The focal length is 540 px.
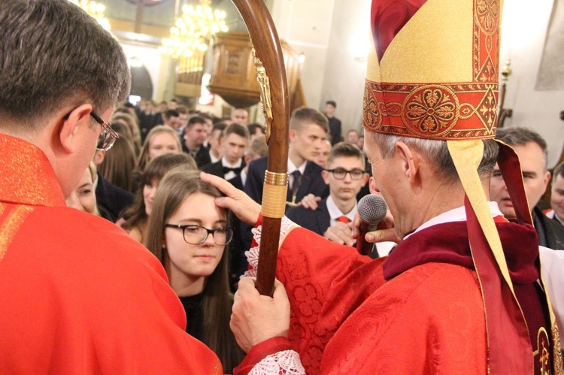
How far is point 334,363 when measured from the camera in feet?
4.66

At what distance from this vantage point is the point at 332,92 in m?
15.1

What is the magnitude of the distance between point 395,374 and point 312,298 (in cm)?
75

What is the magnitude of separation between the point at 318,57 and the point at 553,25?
8742 millimetres

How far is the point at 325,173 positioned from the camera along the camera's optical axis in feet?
14.9

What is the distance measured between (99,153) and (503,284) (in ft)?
11.9

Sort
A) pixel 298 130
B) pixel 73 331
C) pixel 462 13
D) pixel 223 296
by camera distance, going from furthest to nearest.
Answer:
pixel 298 130 → pixel 223 296 → pixel 462 13 → pixel 73 331

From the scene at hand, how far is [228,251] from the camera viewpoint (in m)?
2.90

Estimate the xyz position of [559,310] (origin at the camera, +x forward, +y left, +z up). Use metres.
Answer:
(1.93, -0.99, -0.44)

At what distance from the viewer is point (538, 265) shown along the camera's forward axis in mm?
1557

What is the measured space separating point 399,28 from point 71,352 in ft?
4.08

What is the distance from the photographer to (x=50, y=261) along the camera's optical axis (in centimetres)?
112

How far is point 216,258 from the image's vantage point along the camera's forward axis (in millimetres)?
2588

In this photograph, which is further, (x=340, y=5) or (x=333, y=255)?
(x=340, y=5)

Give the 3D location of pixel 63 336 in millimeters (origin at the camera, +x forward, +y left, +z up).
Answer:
(1109, 451, -307)

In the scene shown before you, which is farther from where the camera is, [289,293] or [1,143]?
[289,293]

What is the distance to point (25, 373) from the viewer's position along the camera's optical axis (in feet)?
3.59

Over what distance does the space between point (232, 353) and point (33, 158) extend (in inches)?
61.9

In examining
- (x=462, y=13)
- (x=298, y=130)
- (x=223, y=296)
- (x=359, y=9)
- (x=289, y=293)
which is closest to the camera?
(x=462, y=13)

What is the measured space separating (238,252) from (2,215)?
8.65 feet

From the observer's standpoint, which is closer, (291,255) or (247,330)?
(247,330)

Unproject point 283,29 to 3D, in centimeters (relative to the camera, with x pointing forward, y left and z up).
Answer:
(1505, -3, 442)

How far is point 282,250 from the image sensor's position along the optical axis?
219 centimetres
